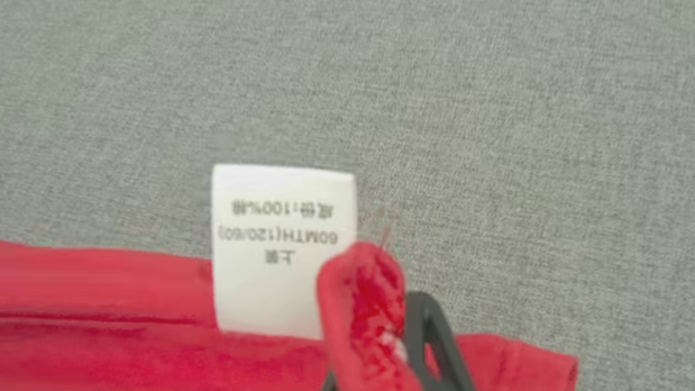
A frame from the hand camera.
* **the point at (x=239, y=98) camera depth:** 228 millimetres
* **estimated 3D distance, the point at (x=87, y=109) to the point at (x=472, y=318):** 185 millimetres
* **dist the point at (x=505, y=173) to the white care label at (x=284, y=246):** 105 millimetres
